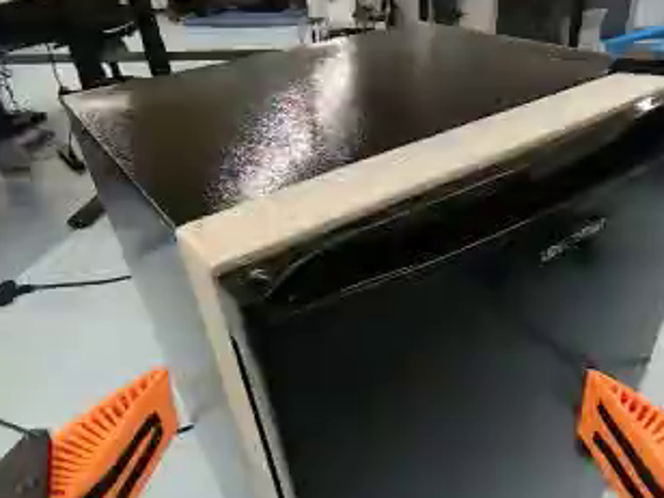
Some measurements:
(1) Which lies at a shorter distance from the camera: the spot at pixel (272,175) or the spot at pixel (78,251)?
Solution: The spot at pixel (272,175).
(2) Which lies at a shorter distance from the camera: the spot at pixel (589,438) or the spot at pixel (108,281)?
Solution: The spot at pixel (589,438).
(3) Which lies at a shorter distance from the camera: the spot at pixel (369,341) or the spot at pixel (522,479)?
Solution: The spot at pixel (369,341).
